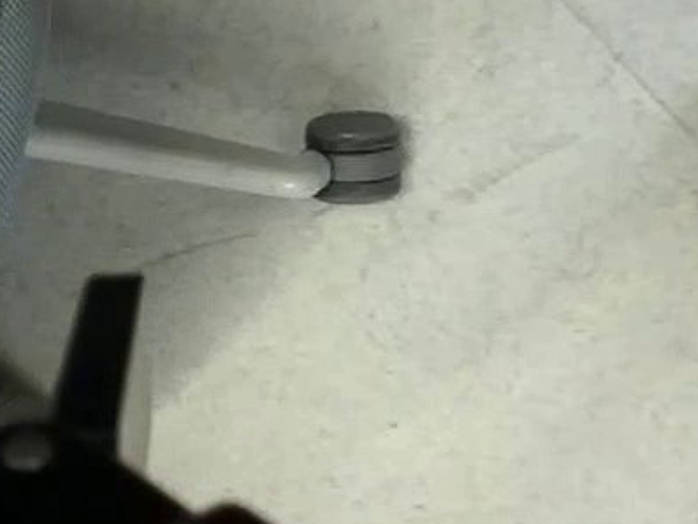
Quick check: how far is the point at column 217, row 312 from the point at column 292, row 296?
A: 6 millimetres B: 63 millimetres C: 13 millimetres D: 29 millimetres
B
What's the camera's distance to the point at column 164, row 361?
A: 621 millimetres B: 387 millimetres C: 996 millimetres
C
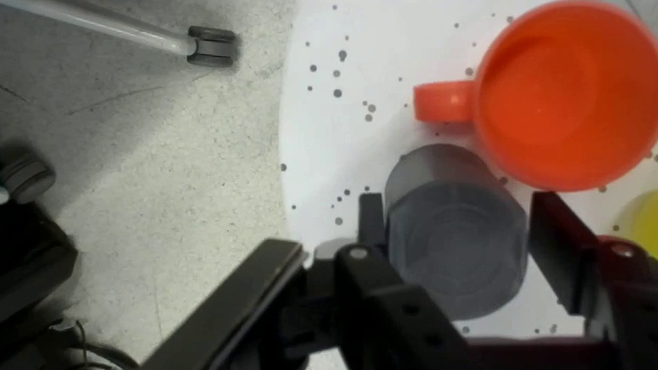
Quick check: how far is the point at column 490, row 274 from the point at column 489, row 20?
A: 43 millimetres B: 20 millimetres C: 94 millimetres D: 9 millimetres
C
What's the camera's distance to the red-orange cup at column 563, row 96?
A: 292 millimetres B: 177 millimetres
B
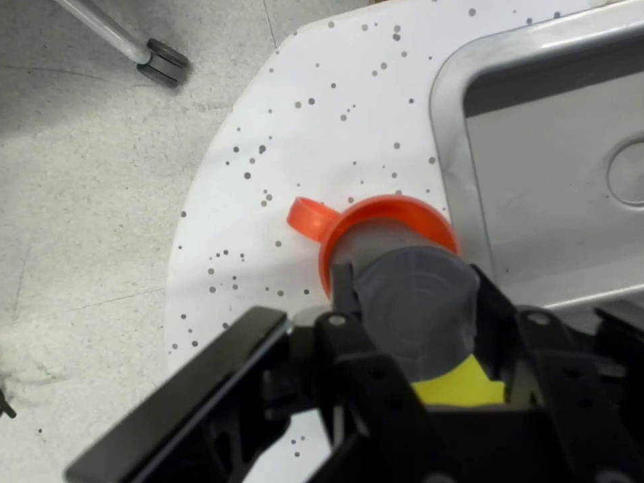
Quick check: how far is the white speckled counter at column 302, row 134 from the cup at column 416, row 212?
A: 42 millimetres B: 65 millimetres
B
What's the camera's distance to the point at column 47, row 437?
A: 937 millimetres B: 625 millimetres
A
